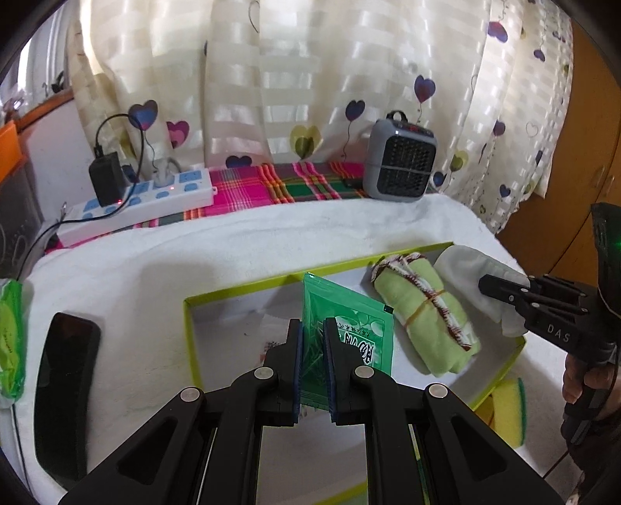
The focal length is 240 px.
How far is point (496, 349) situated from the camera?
186 millimetres

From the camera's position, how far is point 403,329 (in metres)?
0.19

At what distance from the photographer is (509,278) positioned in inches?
6.15

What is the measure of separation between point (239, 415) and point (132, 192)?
1.130ft

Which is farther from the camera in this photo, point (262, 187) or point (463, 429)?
point (262, 187)

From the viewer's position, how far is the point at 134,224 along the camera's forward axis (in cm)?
25.3

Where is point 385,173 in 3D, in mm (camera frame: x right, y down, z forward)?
(114, -135, 329)

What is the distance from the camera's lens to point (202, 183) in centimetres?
29.0

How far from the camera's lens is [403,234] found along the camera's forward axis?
0.30m

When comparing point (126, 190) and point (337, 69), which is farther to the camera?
point (337, 69)

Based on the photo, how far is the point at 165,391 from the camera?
0.13 m

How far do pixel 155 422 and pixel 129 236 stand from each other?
0.832 feet

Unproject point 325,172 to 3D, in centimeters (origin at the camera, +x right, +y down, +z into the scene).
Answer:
(2.8, -16.6, 41.5)

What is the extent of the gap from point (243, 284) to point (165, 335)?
8.0cm

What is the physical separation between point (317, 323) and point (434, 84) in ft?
1.77

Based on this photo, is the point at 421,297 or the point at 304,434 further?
the point at 421,297

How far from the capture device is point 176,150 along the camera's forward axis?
0.32 m
